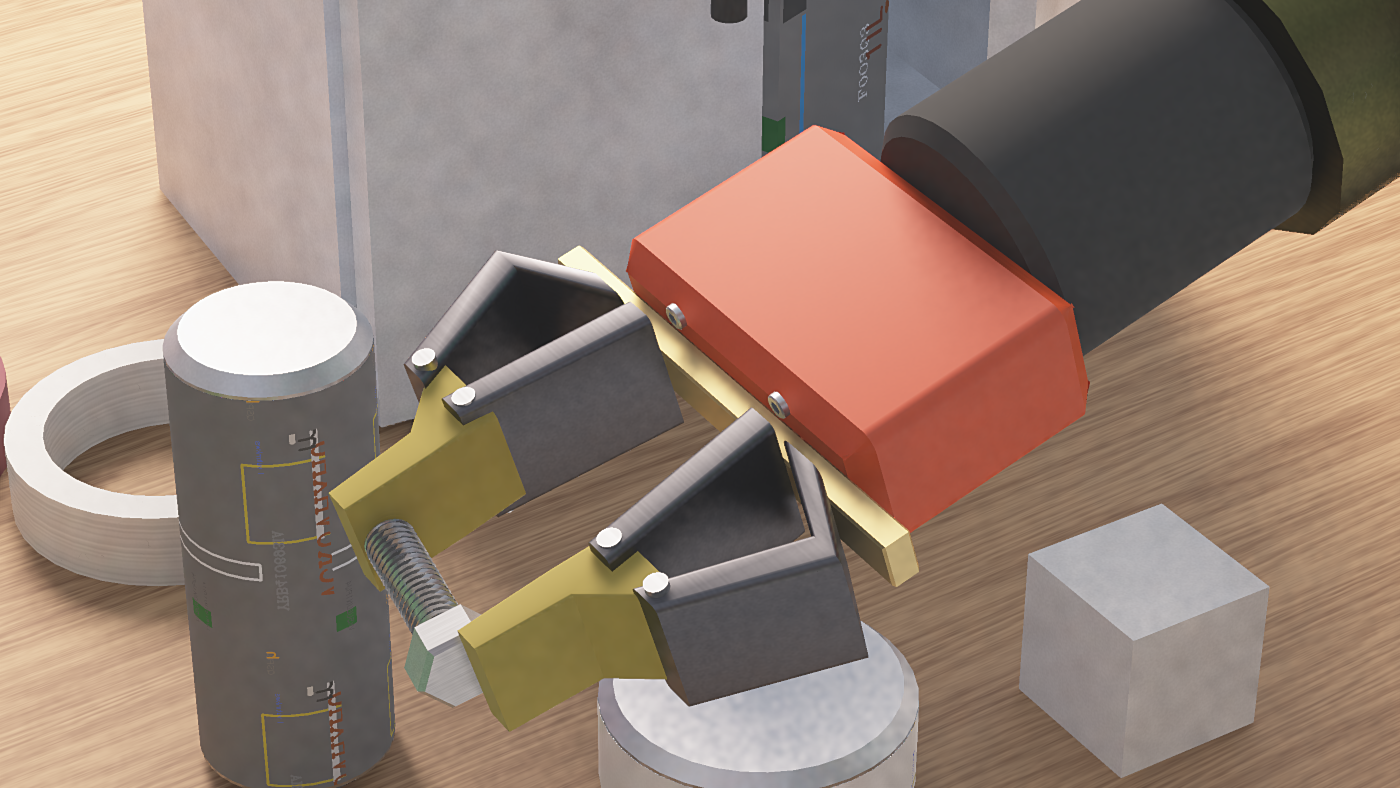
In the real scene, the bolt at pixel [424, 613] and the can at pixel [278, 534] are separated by 263 mm, point to point.
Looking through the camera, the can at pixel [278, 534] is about 858 mm away.
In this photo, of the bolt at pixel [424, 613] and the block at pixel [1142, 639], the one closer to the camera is the bolt.
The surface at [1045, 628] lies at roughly 929 mm from the camera.
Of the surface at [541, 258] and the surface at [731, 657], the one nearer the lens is the surface at [731, 657].
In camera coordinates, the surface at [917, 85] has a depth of 1241 mm.
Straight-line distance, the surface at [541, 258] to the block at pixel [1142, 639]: 254 mm.
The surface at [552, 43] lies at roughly 1017 mm from the camera.
